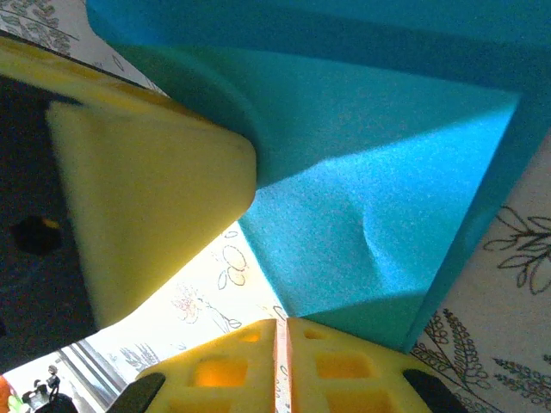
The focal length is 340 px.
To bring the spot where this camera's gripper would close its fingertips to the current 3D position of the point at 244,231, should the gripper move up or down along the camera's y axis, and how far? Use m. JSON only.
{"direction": "up", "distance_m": 0.029}

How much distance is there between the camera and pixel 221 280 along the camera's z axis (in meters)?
0.105

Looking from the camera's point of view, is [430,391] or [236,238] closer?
[430,391]

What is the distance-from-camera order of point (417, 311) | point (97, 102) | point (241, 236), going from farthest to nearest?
point (241, 236) > point (417, 311) > point (97, 102)

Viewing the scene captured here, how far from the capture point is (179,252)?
6.2cm

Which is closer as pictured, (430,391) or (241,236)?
(430,391)

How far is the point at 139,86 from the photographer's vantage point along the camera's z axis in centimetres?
8.6

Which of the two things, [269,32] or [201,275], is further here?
[201,275]

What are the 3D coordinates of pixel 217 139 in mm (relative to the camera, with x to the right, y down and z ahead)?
(-11, -13, 64)

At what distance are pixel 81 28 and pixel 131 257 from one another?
0.291 feet

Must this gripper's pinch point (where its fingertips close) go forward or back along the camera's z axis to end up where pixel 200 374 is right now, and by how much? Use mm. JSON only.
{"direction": "back", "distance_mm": 28}

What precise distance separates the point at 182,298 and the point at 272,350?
0.063 m

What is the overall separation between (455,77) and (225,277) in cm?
8.0

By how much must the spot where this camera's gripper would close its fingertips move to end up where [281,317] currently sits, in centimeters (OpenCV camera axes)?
(0.0, -0.4, 0.1)

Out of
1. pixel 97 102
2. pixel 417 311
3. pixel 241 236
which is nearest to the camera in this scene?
pixel 97 102

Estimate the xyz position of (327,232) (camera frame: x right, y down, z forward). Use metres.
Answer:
(0.011, 0.006, 0.073)

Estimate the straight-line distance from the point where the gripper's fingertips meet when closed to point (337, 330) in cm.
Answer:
1.9

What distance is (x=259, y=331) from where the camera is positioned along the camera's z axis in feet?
0.267

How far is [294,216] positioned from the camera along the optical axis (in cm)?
7.7

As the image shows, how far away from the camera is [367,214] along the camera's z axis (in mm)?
66

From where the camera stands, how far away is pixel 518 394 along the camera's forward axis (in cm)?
6.2

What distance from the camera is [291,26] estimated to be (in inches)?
2.41

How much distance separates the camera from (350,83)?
58 millimetres

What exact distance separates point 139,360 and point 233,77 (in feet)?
0.533

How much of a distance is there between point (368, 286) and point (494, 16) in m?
0.051

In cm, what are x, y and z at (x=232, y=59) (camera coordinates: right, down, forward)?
(-0.9, -3.1, 7.0)
